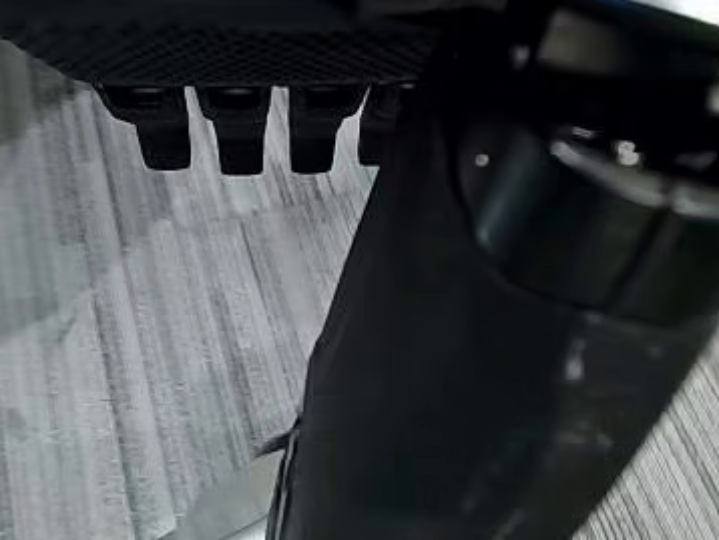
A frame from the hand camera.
Between the spot at (167, 304) and the spot at (221, 29), the one that lies farther from the camera is the spot at (167, 304).
Between the spot at (45, 430) and the spot at (412, 486), the one that lies farther from the camera is the spot at (45, 430).
Between the spot at (211, 382) and the spot at (229, 15), the one that lies farther from the camera is the spot at (211, 382).
As the crow flies, the spot at (45, 430) to the spot at (211, 382) is 17 centimeters.
The distance from the camera to the spot at (145, 372) is 61 centimeters.
The segment joining the spot at (145, 372) and the spot at (412, 486) has a length of 59 centimeters.
